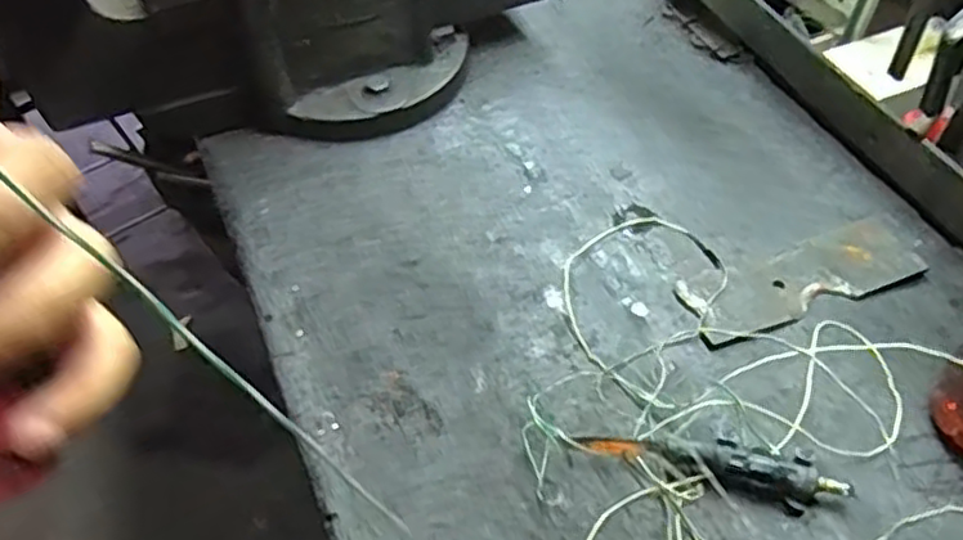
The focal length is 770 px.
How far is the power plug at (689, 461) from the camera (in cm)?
54.8
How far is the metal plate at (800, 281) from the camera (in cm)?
66.5
